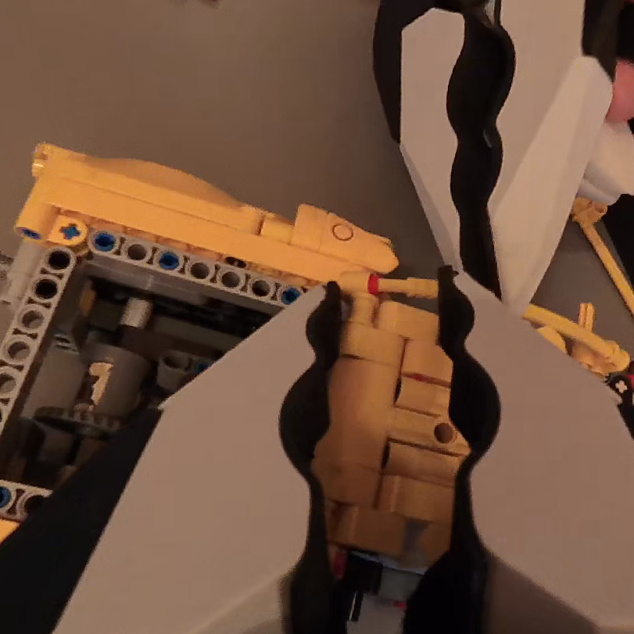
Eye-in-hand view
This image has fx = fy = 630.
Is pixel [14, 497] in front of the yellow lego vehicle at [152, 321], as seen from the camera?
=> Yes.
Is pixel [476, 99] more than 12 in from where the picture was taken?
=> No.
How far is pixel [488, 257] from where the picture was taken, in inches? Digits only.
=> 6.1
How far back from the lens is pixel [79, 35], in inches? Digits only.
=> 10.1
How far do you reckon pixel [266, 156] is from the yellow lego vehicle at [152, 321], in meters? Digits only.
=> 0.099
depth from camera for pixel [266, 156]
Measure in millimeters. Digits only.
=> 247
